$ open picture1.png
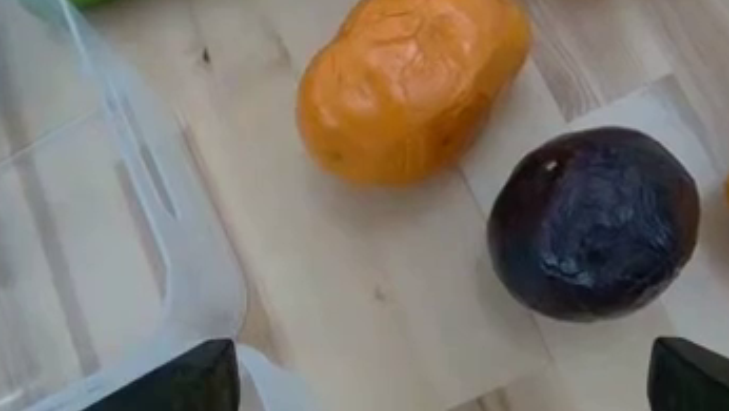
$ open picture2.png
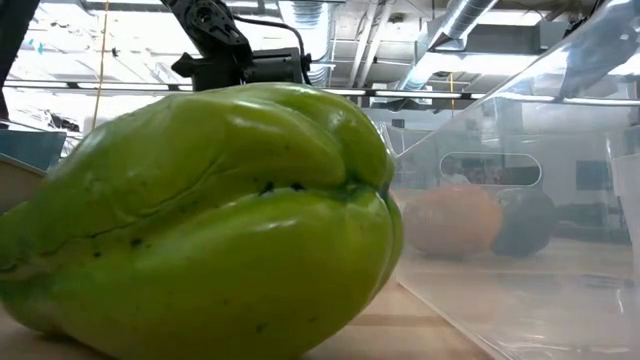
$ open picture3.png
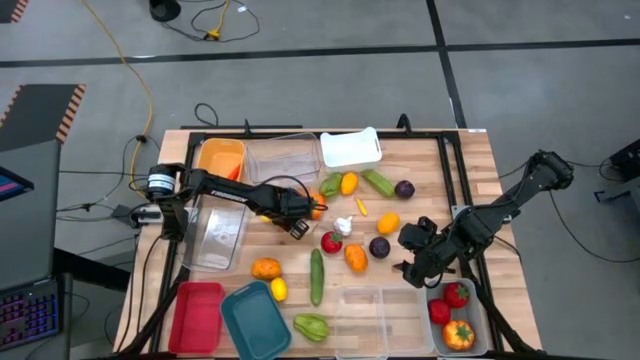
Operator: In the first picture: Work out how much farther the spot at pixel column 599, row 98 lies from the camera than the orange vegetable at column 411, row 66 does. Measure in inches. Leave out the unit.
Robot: 1.6
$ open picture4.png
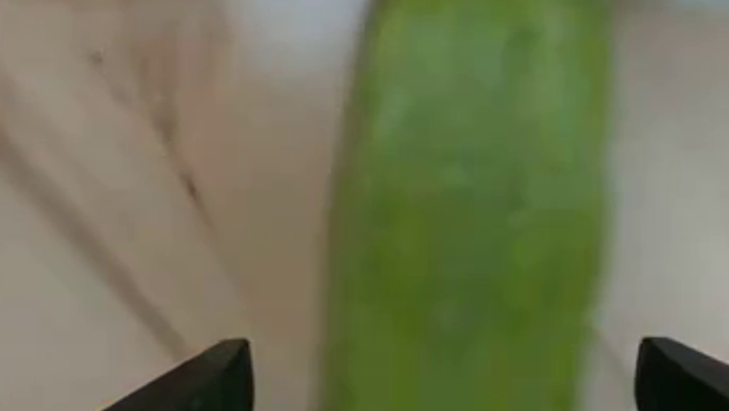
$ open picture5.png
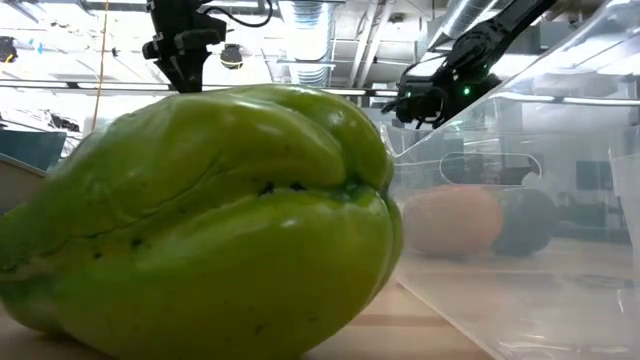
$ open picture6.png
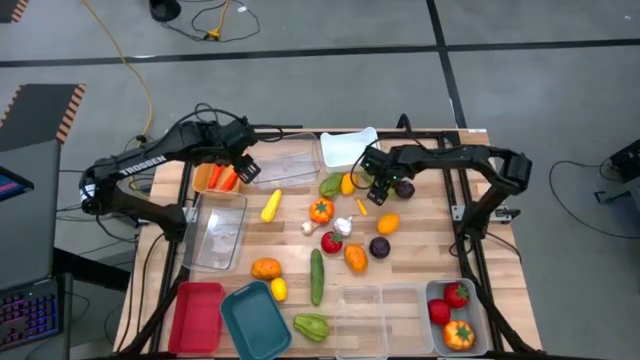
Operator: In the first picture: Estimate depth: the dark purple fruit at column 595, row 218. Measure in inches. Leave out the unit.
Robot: 7.9
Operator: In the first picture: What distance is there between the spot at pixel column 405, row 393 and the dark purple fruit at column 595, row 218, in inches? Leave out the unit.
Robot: 4.0
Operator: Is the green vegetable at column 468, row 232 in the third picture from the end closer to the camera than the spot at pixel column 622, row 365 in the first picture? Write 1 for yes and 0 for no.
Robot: 1
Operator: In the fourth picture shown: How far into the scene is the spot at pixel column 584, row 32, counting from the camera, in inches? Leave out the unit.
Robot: 3.8
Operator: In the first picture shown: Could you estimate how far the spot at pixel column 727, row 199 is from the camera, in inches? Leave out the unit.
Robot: 8.8
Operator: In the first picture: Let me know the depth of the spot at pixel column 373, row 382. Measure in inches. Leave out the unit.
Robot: 10.2
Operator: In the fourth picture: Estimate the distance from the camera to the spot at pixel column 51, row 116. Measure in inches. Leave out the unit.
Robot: 5.0
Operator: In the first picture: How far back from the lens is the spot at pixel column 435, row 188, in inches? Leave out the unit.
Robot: 10.6
